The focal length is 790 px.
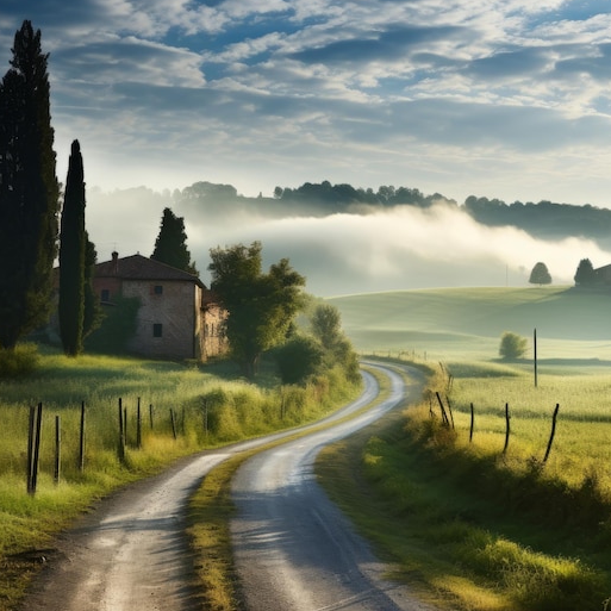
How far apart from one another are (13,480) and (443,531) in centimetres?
1109

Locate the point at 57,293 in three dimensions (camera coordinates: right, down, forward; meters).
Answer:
(-22.95, -1.10, 72.98)

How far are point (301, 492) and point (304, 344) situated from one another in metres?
45.4

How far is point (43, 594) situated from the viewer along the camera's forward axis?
12684mm

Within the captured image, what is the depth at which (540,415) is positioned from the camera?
1890 inches

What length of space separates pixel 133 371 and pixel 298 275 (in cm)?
2057

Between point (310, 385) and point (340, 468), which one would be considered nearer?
point (340, 468)

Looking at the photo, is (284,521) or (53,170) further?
(53,170)

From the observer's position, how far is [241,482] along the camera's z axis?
25.3 metres

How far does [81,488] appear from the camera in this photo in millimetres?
22601

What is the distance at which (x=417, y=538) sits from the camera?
61.5 ft

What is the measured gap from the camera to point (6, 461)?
22.6m

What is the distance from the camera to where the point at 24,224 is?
55.6 m

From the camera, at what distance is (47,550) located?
1557 cm

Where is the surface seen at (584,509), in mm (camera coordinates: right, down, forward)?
(6402, 4683, 18334)

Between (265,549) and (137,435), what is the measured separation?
642 inches

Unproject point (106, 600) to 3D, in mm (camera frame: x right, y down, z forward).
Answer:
(-3149, 4677, 12422)

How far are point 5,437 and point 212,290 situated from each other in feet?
150

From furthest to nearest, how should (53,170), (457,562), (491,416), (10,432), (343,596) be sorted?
(53,170), (491,416), (10,432), (457,562), (343,596)

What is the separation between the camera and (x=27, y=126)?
56.4m

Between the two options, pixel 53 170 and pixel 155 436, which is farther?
pixel 53 170

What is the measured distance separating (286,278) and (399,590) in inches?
2339

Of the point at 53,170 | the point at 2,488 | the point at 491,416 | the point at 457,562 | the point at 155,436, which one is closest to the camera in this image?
the point at 457,562
